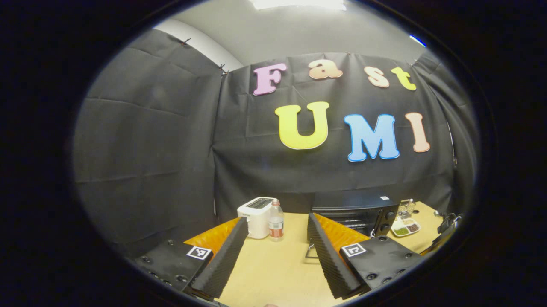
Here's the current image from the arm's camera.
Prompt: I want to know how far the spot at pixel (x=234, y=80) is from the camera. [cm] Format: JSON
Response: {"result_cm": 111.0}

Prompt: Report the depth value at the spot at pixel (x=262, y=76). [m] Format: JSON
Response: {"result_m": 1.023}

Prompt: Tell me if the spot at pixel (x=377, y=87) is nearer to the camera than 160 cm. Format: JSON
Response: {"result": true}

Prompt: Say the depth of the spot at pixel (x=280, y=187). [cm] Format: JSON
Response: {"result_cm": 82.2}

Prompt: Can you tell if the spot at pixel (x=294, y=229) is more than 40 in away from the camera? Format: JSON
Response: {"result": false}

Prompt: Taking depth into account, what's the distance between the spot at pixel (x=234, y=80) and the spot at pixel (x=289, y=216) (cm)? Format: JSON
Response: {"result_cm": 139.5}

